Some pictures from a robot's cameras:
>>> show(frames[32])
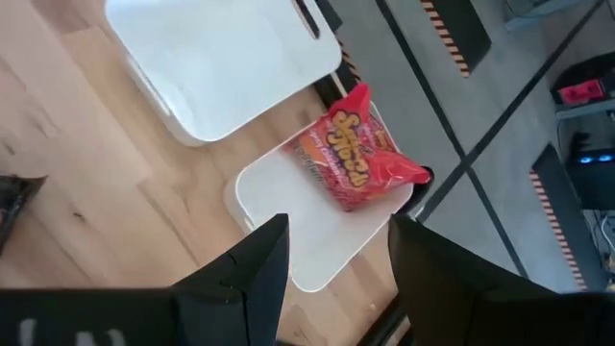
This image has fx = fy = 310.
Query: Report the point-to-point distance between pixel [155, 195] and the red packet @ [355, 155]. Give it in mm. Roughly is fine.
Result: Around 211 millimetres.
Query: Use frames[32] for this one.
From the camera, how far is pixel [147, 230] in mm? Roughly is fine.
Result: Around 306 millimetres.
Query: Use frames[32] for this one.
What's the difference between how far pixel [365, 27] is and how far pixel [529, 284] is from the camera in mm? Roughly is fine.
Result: Around 1479 millimetres.
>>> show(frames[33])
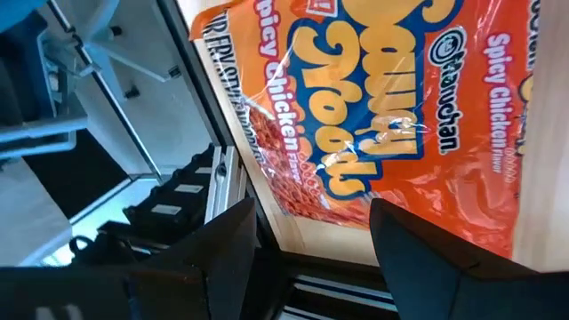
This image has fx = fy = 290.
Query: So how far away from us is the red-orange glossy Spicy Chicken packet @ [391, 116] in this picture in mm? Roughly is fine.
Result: Around 100 millimetres.
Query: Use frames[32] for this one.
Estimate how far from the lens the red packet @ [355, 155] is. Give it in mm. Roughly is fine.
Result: Around 338 millimetres.
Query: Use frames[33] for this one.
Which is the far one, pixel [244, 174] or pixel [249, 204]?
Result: Pixel [244, 174].
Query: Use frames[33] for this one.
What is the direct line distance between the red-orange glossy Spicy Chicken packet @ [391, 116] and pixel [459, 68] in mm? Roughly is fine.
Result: Around 24 millimetres.
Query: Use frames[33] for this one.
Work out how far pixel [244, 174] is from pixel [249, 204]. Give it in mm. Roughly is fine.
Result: Around 126 millimetres.
